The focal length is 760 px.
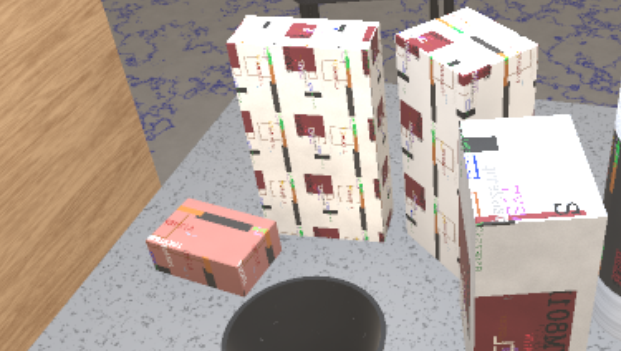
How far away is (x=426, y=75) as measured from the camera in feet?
1.552

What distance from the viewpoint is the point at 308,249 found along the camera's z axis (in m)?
0.594

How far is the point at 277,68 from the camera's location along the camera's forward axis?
0.514 meters

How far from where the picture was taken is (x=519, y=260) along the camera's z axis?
376 millimetres

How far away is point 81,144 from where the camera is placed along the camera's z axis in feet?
2.823

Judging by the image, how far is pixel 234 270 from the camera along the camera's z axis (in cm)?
54.7
